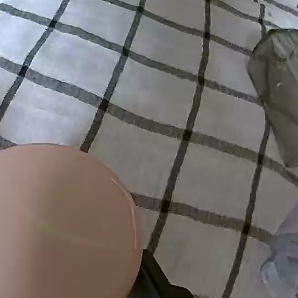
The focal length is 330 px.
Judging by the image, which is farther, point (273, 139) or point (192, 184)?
point (273, 139)

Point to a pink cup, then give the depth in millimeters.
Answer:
(41, 240), 83 millimeters

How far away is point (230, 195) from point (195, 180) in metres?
0.027

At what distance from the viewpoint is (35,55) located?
0.223 meters

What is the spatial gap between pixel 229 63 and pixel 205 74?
0.031 meters

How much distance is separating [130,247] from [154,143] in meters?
0.135

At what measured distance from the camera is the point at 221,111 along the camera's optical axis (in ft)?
0.810

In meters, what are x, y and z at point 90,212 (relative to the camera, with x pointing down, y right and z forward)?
(0.017, -0.016, 0.090)

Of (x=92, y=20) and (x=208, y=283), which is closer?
(x=208, y=283)

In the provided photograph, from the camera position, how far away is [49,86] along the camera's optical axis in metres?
0.217

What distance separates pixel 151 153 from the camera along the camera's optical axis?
21.8cm

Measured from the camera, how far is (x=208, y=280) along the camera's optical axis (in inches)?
7.72

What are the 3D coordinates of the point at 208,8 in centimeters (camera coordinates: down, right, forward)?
(-13.1, 6.4, 29.6)

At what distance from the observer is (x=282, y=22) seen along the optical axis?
32.1cm

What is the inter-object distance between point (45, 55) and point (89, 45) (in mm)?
36

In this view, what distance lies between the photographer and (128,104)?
0.228m

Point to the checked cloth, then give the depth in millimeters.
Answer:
(90, 27), 249 millimeters

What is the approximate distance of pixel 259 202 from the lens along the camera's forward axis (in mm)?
227

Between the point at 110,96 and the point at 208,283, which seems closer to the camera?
the point at 208,283
